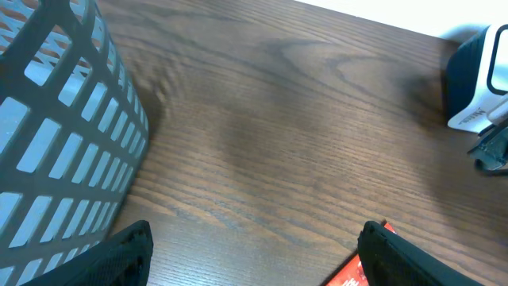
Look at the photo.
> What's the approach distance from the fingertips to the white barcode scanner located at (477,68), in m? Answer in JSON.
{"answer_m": 0.251}
